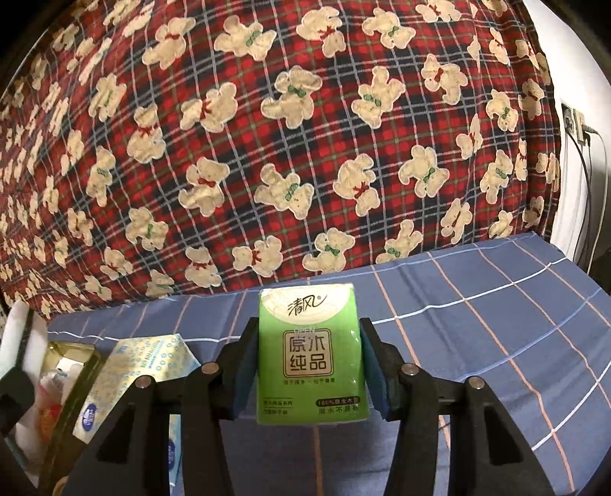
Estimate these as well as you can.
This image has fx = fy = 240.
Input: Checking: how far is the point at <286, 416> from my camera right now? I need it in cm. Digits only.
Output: 8.5
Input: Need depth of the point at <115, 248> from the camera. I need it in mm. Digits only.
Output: 270
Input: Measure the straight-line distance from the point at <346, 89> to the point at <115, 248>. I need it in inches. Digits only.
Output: 15.4
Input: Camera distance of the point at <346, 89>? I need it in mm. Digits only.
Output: 217
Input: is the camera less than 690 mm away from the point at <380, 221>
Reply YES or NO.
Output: YES.
